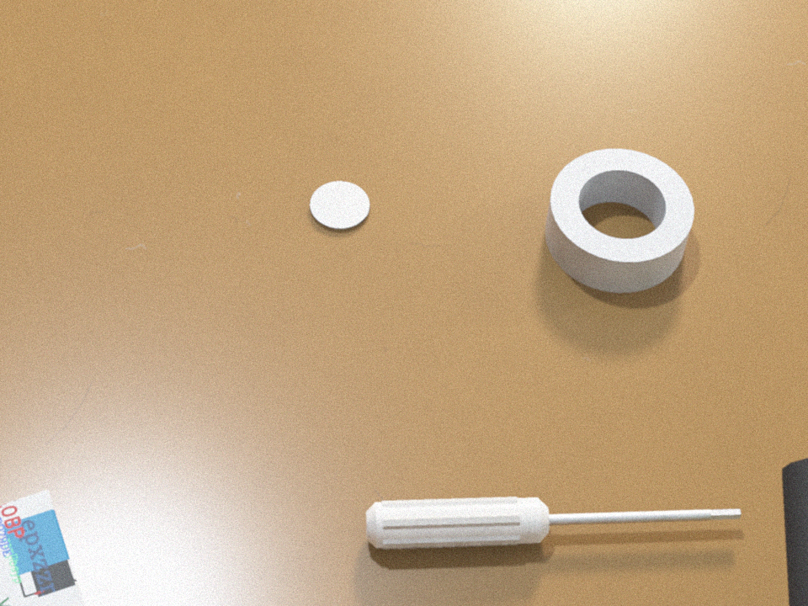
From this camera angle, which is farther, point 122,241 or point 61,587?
point 122,241

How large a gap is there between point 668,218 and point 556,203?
0.041 metres

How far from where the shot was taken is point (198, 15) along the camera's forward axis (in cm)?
68.7

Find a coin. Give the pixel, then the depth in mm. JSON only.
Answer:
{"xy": [339, 206], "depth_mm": 631}

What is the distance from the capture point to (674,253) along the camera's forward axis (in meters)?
0.609

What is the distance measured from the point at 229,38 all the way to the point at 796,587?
365 millimetres

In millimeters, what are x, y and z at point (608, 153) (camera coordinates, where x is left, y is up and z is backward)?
(-76, 55, -628)

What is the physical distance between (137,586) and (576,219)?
202 mm

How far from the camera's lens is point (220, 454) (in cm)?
57.1

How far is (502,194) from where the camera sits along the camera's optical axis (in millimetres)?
640

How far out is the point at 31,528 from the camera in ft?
1.711

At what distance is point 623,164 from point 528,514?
0.489 ft

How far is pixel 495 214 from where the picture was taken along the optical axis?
2.081 ft

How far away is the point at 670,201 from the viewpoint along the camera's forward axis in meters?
0.616

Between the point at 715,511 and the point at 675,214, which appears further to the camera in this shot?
the point at 675,214

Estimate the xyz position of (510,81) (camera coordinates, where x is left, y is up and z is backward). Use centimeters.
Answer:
(-4.2, 8.8, -67.3)

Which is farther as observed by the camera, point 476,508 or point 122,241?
point 122,241

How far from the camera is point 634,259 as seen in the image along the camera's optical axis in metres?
0.601
